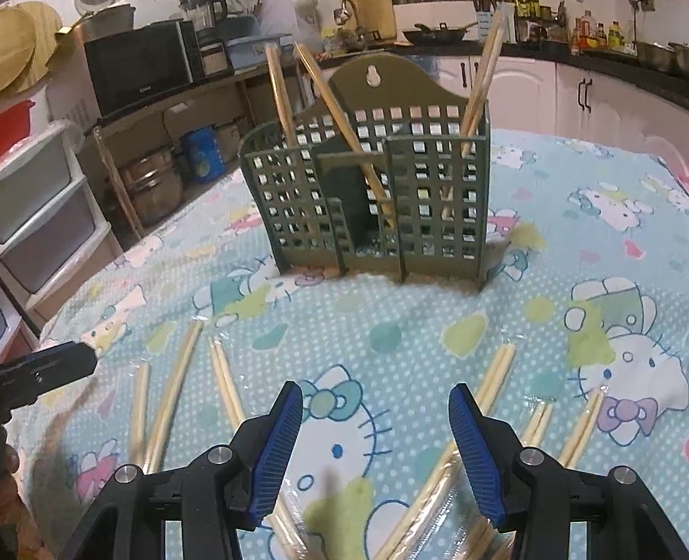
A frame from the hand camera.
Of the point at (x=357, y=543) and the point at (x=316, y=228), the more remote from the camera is the point at (x=316, y=228).
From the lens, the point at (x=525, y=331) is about 183 mm away.
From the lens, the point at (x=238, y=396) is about 194 mm away.
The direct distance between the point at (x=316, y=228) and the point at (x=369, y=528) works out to 206 mm.
